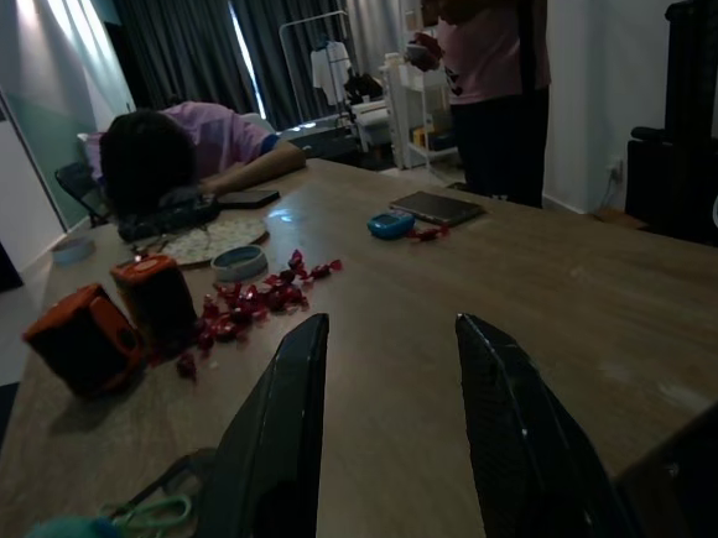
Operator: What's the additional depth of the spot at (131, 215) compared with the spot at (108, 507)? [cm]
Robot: About 68.2 cm
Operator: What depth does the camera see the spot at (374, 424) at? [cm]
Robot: About 37.6 cm
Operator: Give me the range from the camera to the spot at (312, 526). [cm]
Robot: About 7.2 cm
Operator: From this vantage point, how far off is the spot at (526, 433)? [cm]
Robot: About 7.3 cm
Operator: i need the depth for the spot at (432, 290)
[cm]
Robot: About 54.9 cm
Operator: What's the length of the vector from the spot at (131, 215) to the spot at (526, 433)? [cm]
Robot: About 109.9 cm
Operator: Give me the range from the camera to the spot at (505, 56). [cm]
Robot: About 120.3 cm
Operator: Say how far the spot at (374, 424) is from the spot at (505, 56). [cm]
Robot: About 109.3 cm
